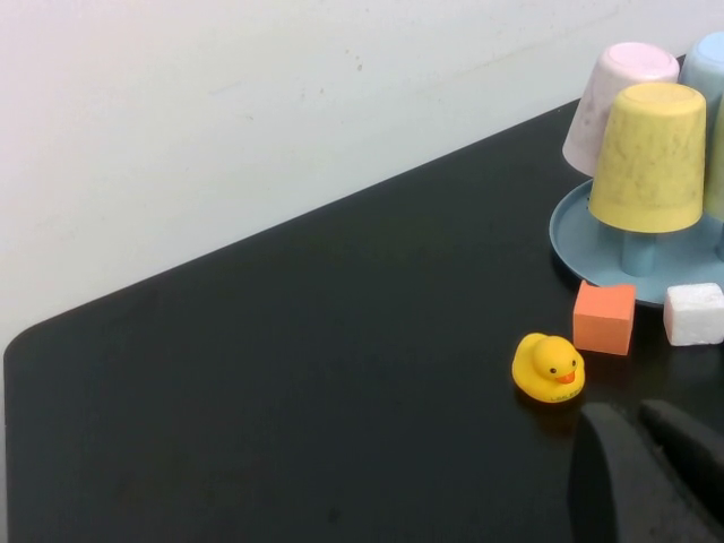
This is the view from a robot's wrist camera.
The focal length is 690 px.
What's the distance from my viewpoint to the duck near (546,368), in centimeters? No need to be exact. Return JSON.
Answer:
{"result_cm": 44}
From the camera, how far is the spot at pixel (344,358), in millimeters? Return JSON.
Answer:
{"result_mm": 513}
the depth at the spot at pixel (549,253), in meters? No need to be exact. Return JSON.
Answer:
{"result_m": 0.58}
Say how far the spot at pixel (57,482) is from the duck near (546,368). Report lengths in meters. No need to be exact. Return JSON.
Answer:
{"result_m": 0.33}
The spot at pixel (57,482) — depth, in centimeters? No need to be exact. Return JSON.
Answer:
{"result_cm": 46}
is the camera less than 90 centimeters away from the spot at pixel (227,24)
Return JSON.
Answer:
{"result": true}
